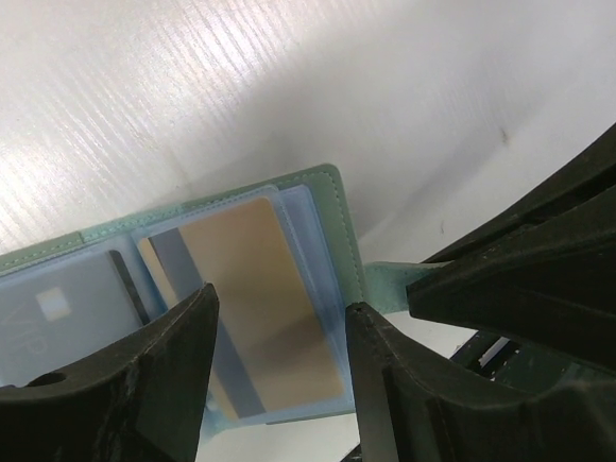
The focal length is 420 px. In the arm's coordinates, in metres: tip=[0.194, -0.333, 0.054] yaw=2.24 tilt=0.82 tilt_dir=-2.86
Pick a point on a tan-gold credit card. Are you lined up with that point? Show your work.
Tan-gold credit card: at (259, 297)
Going straight down, the gripper lands at: (274, 308)
Error right in the image ≈ -0.005 m
Error up in the image ≈ 0.004 m
Image right, in the arm's axes = (cos(yaw), sin(yaw)) = (cos(2.24), sin(2.24)) = (-0.620, 0.784)
Image up, in the arm's axes = (-sin(yaw), cos(yaw)) = (-0.784, -0.620)
Move = error right · image right + error up · image up = -0.005 · (-0.620, 0.784) + 0.004 · (-0.784, -0.620) = (0.000, -0.006) m
New position = tip + move = (0.194, -0.333) + (0.000, -0.006) = (0.194, -0.339) m
Distance to move = √(0.000² + (-0.006)²) = 0.006 m
Lined up (within 0.02 m)? 0.006 < 0.02, so yes
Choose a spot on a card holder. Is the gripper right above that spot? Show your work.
Card holder: at (321, 214)
Going straight down, the gripper lands at: (274, 308)
Error right in the image ≈ 0.014 m
Error up in the image ≈ 0.035 m
Image right, in the arm's axes = (cos(yaw), sin(yaw)) = (cos(2.24), sin(2.24)) = (-0.620, 0.784)
Image up, in the arm's axes = (-sin(yaw), cos(yaw)) = (-0.784, -0.620)
Move = error right · image right + error up · image up = 0.014 · (-0.620, 0.784) + 0.035 · (-0.784, -0.620) = (-0.036, -0.011) m
New position = tip + move = (0.194, -0.333) + (-0.036, -0.011) = (0.158, -0.344) m
Distance to move = √((-0.036)² + (-0.011)²) = 0.038 m
Lined up (within 0.02 m)? 0.038 ≥ 0.02, so no
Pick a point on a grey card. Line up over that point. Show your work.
Grey card: at (51, 307)
Going straight down, the gripper lands at: (274, 308)
Error right in the image ≈ -0.076 m
Error up in the image ≈ 0.002 m
Image right, in the arm's axes = (cos(yaw), sin(yaw)) = (cos(2.24), sin(2.24)) = (-0.620, 0.784)
Image up, in the arm's axes = (-sin(yaw), cos(yaw)) = (-0.784, -0.620)
Move = error right · image right + error up · image up = -0.076 · (-0.620, 0.784) + 0.002 · (-0.784, -0.620) = (0.046, -0.061) m
New position = tip + move = (0.194, -0.333) + (0.046, -0.061) = (0.240, -0.394) m
Distance to move = √(0.046² + (-0.061)²) = 0.076 m
Lined up already (within 0.02 m)? 0.076 ≥ 0.02, so no
